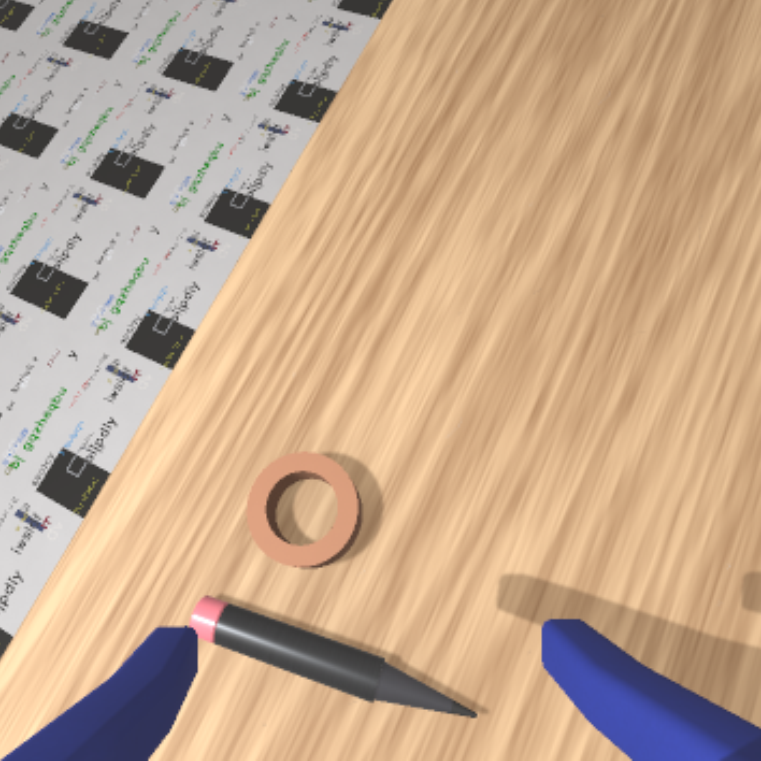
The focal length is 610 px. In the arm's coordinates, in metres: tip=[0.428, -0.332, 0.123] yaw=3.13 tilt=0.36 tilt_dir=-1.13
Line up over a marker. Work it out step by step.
Marker: at (314, 656)
Going straight down, the gripper lands at: (401, 623)
Error right in the picture ~ -0.035 m
Error up in the picture ~ -0.010 m
Picture right, in the arm's axes = (cos(yaw), sin(yaw)) = (cos(3.13), sin(3.13)) = (-1.000, 0.012)
Picture up, in the arm's axes = (-sin(yaw), cos(yaw)) = (-0.012, -1.000)
Move = error right * picture right + error up * picture up = -0.035 * (-1.000, 0.012) + (-0.010) * (-0.012, -1.000) = (0.035, 0.010) m
Goal = tip + move = (0.428, -0.332) + (0.035, 0.010) = (0.463, -0.322) m
Length of the move = sqrt(0.035**2 + 0.010**2) = 0.036 m
Lined up already (within 0.02 m)? 0.036 >= 0.02, so no
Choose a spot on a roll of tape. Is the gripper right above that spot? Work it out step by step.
Roll of tape: at (278, 486)
Going straight down, the gripper lands at: (401, 623)
Error right in the picture ~ -0.052 m
Error up in the picture ~ 0.059 m
Picture right, in the arm's axes = (cos(yaw), sin(yaw)) = (cos(3.13), sin(3.13)) = (-1.000, 0.012)
Picture up, in the arm's axes = (-sin(yaw), cos(yaw)) = (-0.012, -1.000)
Move = error right * picture right + error up * picture up = -0.052 * (-1.000, 0.012) + 0.059 * (-0.012, -1.000) = (0.051, -0.060) m
Goal = tip + move = (0.428, -0.332) + (0.051, -0.060) = (0.479, -0.392) m
Length of the move = sqrt(0.051**2 + (-0.060)**2) = 0.079 m
Lined up (within 0.02 m)? 0.079 >= 0.02, so no
